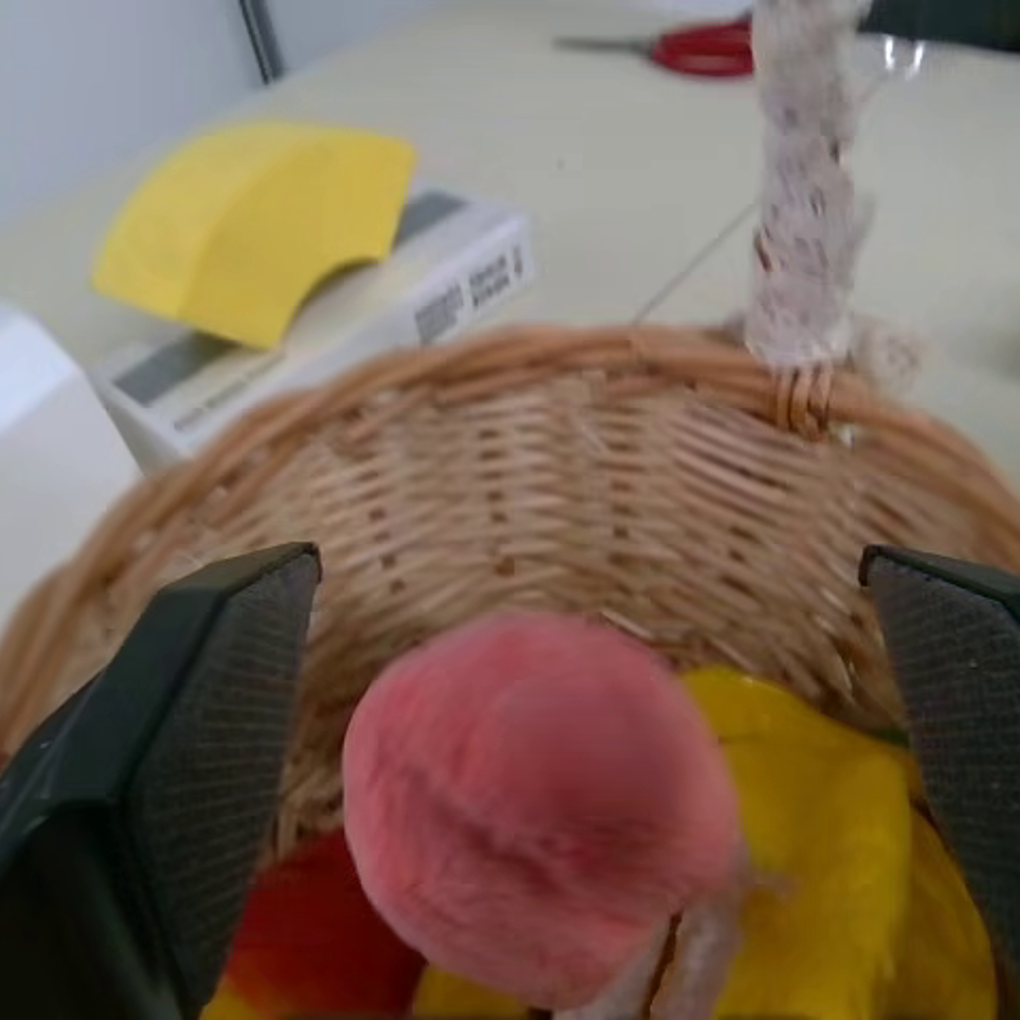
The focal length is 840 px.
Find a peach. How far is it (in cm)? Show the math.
Location: (549, 797)
Endpoints: (385, 919), (676, 681)
Span in pixels = sqrt((676 - 385)^2 + (919 - 681)^2) = 376 px
Real span ≈ 6.2 cm
Depth = focal length * real span / span in pixels = 840 * 6.2 / 376 = 13.9 cm
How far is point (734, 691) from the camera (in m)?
0.182
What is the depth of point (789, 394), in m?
0.174
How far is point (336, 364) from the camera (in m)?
0.328
